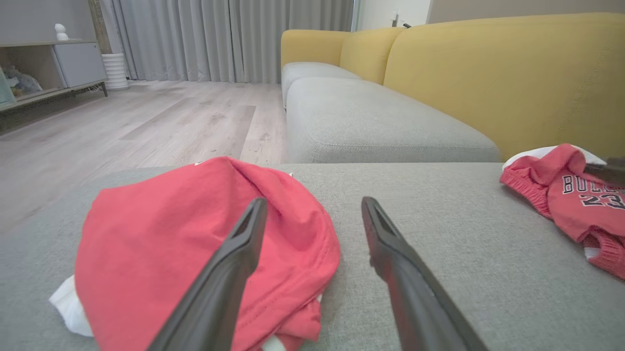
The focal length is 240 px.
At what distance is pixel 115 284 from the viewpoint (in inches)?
5.53

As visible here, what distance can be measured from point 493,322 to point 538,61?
2.516ft

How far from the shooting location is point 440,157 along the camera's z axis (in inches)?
23.44

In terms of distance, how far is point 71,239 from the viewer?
0.222m

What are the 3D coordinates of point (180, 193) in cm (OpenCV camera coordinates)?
(-9.8, 0.5, 17.5)

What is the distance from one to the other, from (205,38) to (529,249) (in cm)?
372.2

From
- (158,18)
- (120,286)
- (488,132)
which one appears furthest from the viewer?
(158,18)

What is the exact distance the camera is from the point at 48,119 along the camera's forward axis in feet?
5.215

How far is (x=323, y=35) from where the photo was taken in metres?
2.481

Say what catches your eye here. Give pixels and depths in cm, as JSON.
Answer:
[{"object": "floor", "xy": [147, 122], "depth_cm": 163.5}]

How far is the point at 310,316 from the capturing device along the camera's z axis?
141 mm

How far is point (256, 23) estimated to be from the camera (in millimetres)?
2977

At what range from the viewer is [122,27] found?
275.9cm

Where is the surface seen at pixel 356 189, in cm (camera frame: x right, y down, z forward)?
(5.5, 0.4, 30.5)

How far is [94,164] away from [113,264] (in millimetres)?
1316

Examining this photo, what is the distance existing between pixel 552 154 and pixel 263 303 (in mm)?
354

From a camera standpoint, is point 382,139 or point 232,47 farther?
point 232,47

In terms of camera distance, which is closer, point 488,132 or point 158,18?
point 488,132
